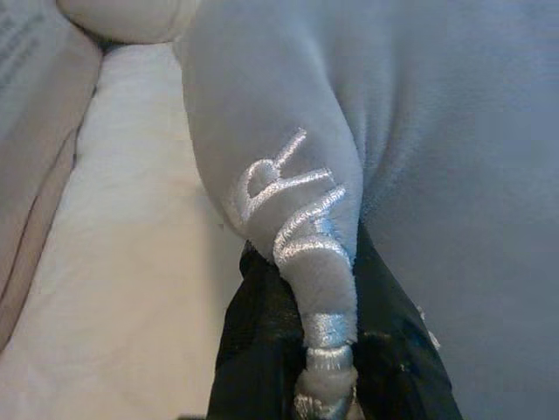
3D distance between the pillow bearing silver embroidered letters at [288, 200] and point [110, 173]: 45.4 cm.
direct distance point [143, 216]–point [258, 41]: 31.7 cm.
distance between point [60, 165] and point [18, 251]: 15.6 cm.
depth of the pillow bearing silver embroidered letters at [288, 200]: 6.8 cm.
